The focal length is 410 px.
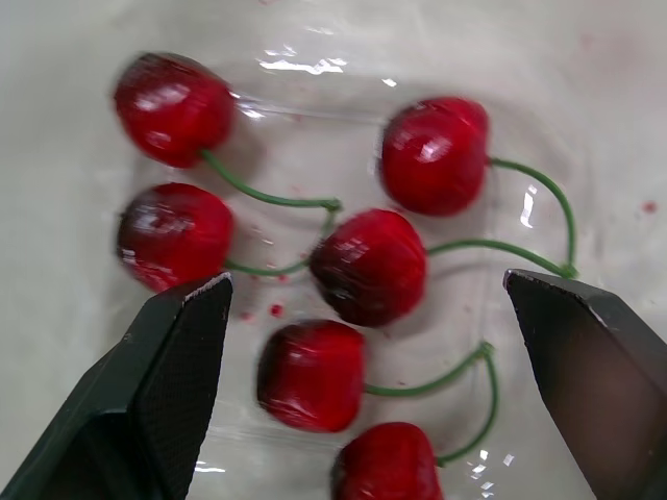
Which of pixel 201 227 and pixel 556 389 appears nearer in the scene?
pixel 556 389

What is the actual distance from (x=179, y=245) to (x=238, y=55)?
6.6 cm

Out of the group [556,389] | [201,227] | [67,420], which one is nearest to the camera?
[67,420]

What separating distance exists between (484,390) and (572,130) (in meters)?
0.09

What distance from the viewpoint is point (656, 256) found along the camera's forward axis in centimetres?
12.1

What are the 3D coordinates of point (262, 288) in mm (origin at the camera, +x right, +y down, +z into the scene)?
(-23, 12, 132)

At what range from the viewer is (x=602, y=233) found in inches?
4.88

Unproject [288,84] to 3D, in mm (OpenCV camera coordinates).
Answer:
(-14, -54, 131)

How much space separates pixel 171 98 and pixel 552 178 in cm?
11.5

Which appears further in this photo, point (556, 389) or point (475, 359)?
point (475, 359)

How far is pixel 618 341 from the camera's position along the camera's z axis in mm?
64

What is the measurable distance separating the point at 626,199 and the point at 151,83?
143mm

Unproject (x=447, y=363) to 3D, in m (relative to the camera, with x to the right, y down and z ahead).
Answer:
(0.037, 0.035, 0.128)

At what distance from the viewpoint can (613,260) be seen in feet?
0.41

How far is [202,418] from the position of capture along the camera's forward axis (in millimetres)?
77

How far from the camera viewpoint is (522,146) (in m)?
0.13

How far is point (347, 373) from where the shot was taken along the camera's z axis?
0.11 meters

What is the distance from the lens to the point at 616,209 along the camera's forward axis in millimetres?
123

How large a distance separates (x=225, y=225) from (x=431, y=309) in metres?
0.07

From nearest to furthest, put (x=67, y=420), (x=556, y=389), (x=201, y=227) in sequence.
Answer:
(x=67, y=420)
(x=556, y=389)
(x=201, y=227)

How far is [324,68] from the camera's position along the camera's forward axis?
0.13 m

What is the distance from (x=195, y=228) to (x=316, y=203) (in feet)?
0.13

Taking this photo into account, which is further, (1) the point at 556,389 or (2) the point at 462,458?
(2) the point at 462,458
